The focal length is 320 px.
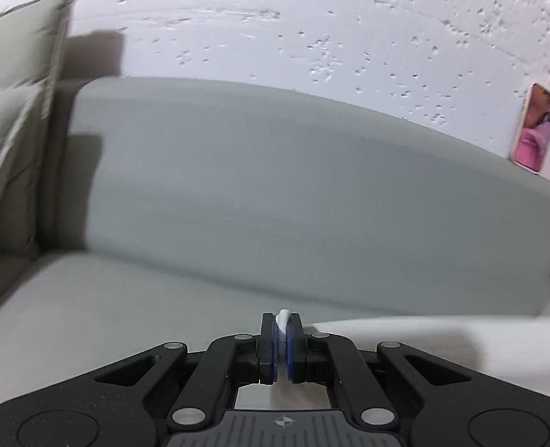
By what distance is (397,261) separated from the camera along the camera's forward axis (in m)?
0.473

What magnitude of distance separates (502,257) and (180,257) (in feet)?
1.785

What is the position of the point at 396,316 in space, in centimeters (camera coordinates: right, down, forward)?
(19.3, 14.6, 47.8)

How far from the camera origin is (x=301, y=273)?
0.487 metres

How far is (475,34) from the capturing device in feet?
1.391

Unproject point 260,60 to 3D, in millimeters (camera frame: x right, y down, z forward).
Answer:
(-28, -286, 517)

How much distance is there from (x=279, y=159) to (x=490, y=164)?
35.0cm

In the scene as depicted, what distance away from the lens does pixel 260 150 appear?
0.468 metres

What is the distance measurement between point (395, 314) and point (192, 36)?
596 mm

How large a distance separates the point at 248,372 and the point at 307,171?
0.395 m

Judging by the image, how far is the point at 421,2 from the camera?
1.379 ft

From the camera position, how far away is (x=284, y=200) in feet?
1.557

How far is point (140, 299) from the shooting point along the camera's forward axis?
1.384 feet

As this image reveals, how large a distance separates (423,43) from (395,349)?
21.78 inches

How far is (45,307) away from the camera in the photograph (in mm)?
370

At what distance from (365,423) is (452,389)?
1.00 inches

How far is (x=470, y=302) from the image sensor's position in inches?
18.64

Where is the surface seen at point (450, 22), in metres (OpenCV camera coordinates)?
(0.300, -0.360, 0.427)
